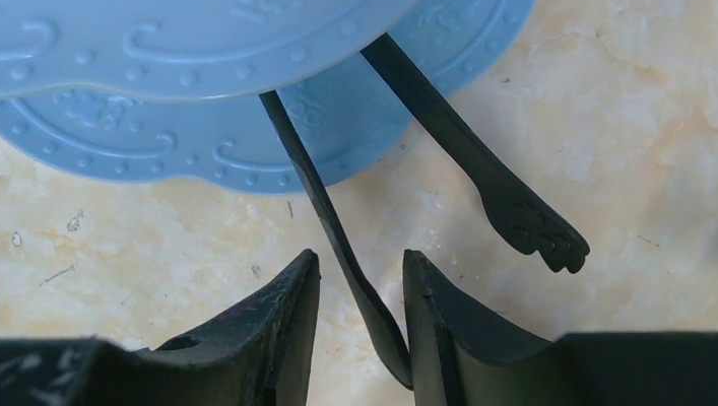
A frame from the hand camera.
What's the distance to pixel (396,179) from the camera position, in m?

0.195

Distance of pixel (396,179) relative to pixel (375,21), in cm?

12.0

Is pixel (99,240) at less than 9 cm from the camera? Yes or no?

no

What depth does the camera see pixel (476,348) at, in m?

0.068

